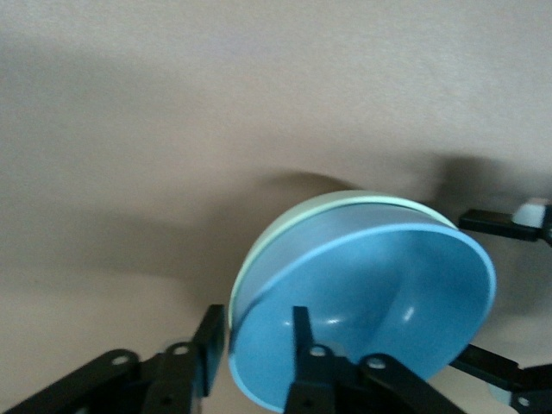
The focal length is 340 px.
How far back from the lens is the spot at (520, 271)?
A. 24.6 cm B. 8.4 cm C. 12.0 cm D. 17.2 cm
A.
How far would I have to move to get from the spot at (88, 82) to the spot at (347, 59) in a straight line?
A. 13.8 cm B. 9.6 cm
A.
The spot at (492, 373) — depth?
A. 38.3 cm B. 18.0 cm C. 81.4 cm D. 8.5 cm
B.
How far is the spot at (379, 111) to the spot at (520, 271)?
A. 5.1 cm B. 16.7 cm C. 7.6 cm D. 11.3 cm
B.
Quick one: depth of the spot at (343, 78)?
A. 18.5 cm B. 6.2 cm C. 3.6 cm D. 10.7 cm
A.
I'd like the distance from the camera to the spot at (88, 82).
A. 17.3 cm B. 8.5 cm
A.
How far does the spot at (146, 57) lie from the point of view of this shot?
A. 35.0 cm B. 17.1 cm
B.
